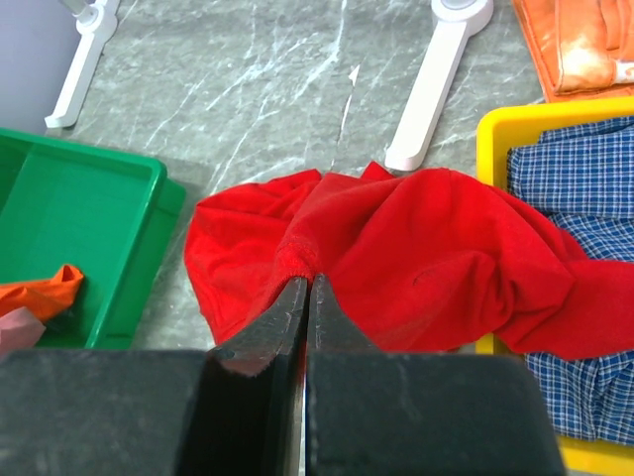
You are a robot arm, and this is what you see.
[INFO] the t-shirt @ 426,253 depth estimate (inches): 9
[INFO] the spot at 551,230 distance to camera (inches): 10
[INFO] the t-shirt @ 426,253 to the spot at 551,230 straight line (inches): 3
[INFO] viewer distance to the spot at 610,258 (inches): 10
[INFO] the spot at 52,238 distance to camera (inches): 22
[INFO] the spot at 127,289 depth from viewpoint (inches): 17
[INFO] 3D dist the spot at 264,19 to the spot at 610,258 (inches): 19
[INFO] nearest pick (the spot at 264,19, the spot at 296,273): spot at 296,273
